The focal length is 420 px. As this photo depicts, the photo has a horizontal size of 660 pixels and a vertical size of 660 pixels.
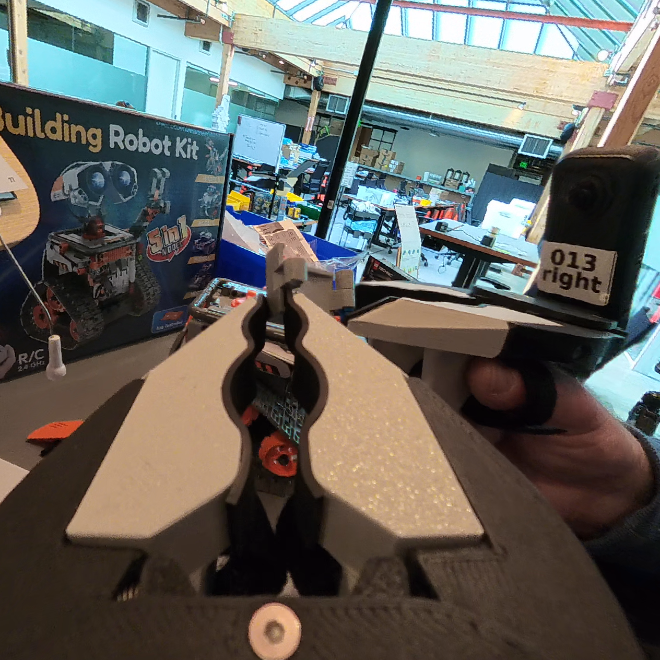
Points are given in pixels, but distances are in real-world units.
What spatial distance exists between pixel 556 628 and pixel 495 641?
0.44 inches

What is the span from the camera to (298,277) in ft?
0.438

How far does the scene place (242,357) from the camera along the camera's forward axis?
99mm

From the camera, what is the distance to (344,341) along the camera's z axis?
0.108 metres

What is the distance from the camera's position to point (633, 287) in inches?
9.61

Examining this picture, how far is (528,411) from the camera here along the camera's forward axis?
7.68 inches

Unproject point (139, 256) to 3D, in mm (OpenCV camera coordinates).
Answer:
(-193, -73, 398)

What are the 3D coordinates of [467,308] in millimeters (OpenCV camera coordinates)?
(54, -9, 183)

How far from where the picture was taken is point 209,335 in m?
0.106

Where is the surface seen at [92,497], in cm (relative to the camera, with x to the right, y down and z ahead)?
(-3.9, 2.7, 6.3)

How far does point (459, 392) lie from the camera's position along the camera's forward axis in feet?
0.646

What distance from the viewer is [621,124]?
350.9 cm

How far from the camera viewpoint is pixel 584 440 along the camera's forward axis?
0.754 feet
